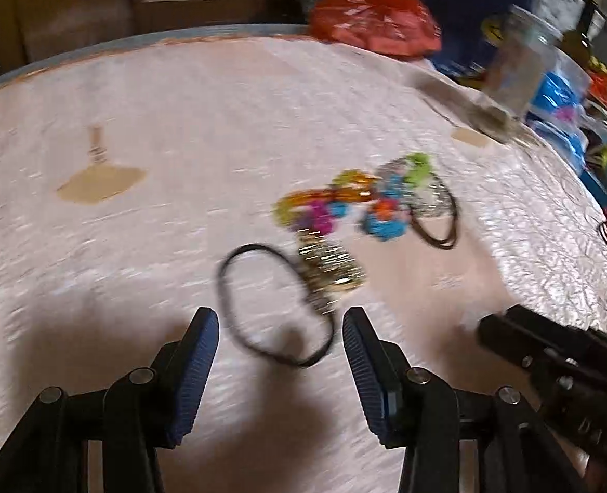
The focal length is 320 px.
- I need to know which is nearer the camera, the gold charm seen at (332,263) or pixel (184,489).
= pixel (184,489)
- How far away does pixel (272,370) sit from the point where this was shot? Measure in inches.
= 5.5
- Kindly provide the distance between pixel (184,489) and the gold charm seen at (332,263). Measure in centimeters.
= 14.2
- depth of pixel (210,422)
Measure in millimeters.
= 120
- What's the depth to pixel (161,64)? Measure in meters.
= 0.329
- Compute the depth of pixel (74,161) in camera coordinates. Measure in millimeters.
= 203
